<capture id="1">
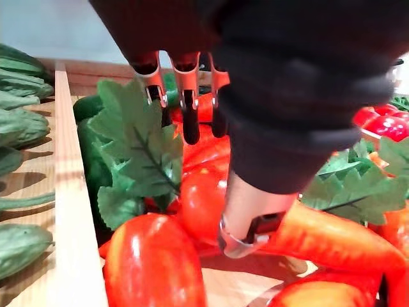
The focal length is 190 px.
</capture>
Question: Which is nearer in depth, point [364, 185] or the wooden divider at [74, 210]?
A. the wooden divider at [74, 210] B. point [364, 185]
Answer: A.

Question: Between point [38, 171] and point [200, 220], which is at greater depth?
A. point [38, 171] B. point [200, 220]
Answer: A.

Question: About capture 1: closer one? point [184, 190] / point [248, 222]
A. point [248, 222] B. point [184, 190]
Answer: A.

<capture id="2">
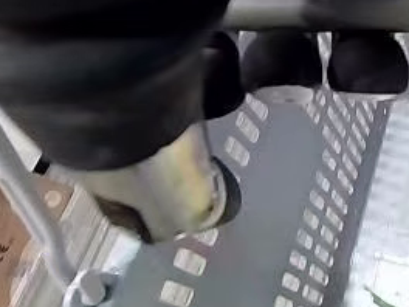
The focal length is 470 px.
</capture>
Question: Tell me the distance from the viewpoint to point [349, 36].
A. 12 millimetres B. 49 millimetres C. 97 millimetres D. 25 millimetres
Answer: C.

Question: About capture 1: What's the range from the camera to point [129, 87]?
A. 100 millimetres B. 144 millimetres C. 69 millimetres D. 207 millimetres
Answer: A.

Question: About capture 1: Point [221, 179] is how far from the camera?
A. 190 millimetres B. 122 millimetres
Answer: B.

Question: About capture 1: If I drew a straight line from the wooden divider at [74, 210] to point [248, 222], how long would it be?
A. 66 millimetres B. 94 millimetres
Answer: B.

